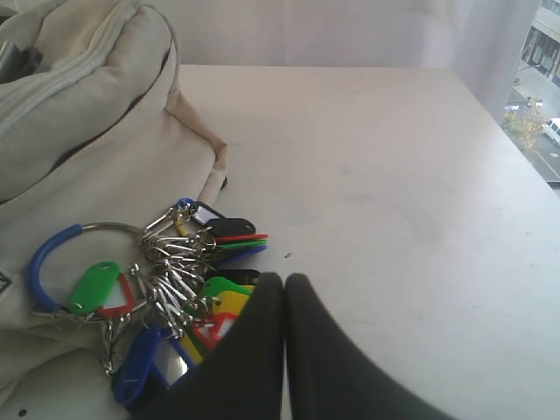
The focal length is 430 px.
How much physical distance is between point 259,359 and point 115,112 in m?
0.236

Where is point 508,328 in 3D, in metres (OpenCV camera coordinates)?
(0.160, 0.096, 0.304)

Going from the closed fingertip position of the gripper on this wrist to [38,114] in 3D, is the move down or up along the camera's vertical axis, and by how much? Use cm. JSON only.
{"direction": "up", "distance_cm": 7.2}

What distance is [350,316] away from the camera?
31.0 cm

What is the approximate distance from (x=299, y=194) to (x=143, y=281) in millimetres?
184

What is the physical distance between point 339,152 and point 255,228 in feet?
0.528

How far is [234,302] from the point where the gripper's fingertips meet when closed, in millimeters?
191

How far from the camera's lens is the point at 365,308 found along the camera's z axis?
1.037 ft

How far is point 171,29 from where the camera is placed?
31.9cm

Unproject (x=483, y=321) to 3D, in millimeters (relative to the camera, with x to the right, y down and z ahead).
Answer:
(145, 92, 308)

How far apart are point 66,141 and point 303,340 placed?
0.217 metres

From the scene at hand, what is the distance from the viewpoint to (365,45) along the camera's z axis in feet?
2.507

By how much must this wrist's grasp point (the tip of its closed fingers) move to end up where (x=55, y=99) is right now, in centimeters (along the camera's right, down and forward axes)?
(-11.7, -8.1, 10.4)

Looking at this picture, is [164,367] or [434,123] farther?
[434,123]

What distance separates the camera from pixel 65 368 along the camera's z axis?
275mm

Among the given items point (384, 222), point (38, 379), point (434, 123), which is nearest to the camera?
point (38, 379)

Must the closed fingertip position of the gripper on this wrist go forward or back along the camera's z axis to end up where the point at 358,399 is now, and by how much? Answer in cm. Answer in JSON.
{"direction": "back", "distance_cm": 5.7}

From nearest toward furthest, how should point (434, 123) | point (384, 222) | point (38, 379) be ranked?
point (38, 379), point (384, 222), point (434, 123)

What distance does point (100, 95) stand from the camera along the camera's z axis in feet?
0.815

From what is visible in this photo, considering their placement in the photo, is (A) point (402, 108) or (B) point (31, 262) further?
(A) point (402, 108)

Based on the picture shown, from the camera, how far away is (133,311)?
0.276 metres

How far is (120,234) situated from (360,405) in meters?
0.296

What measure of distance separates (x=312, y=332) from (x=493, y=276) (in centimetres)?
30.7

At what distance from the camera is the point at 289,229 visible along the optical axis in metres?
0.385

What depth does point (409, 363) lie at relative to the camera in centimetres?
28.1

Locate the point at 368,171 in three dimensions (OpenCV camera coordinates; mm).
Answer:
(96, -21, 462)
